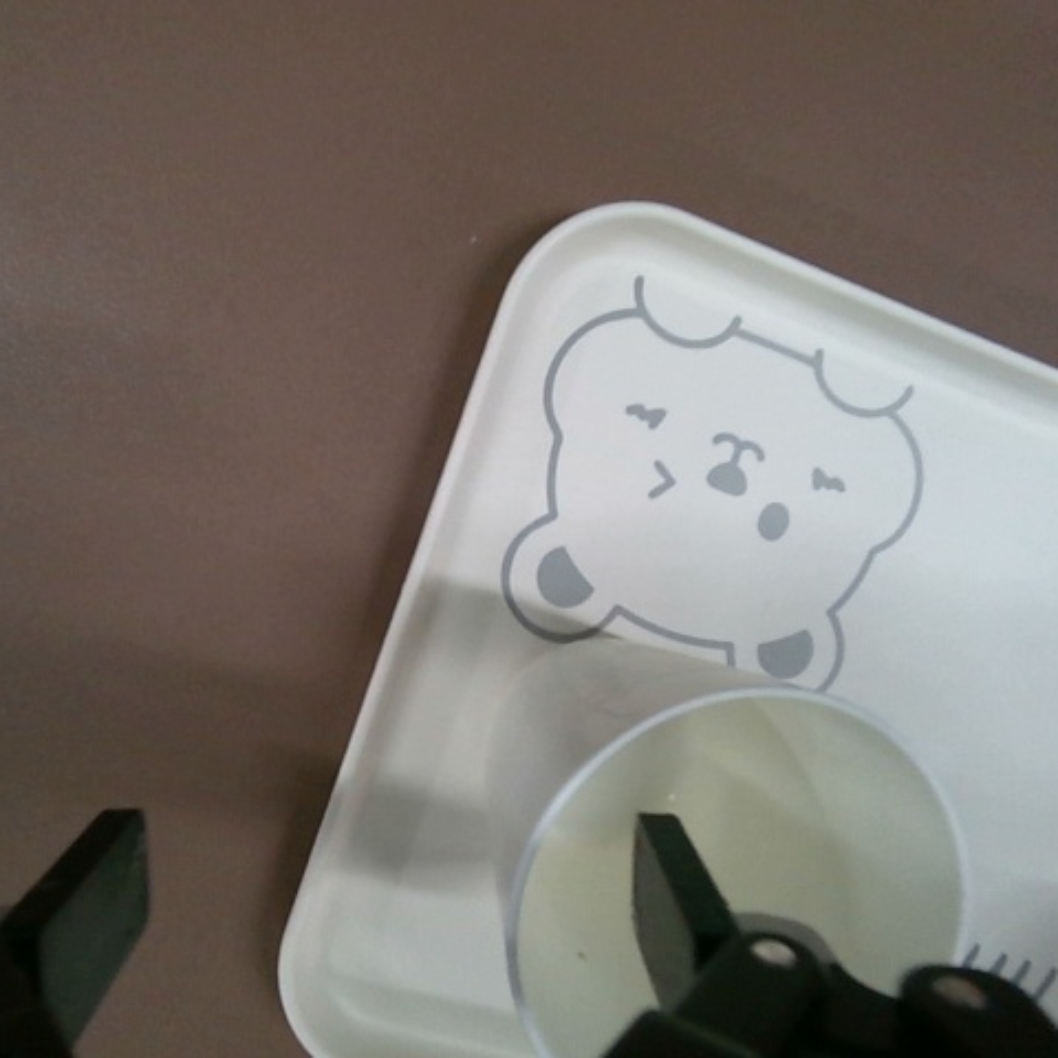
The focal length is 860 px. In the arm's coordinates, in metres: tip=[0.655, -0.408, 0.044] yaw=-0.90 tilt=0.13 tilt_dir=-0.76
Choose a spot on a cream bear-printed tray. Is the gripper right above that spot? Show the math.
Cream bear-printed tray: pixel (724, 452)
Where the gripper would land: (378, 786)
Error right in the picture ≈ 0.086 m
Error up in the picture ≈ 0.078 m
Picture right, in the arm's axes = (cos(yaw), sin(yaw)) = (cos(-0.90), sin(-0.90)) = (0.622, -0.783)
Picture up, in the arm's axes = (-sin(yaw), cos(yaw)) = (0.783, 0.622)
Move = error right * picture right + error up * picture up = 0.086 * (0.622, -0.783) + 0.078 * (0.783, 0.622) = (0.115, -0.019) m
Goal = tip + move = (0.655, -0.408) + (0.115, -0.019) = (0.770, -0.427) m
Distance to move = sqrt(0.115^2 + (-0.019)^2) = 0.117 m
Lined up (within 0.02 m)? 0.117 >= 0.02, so no
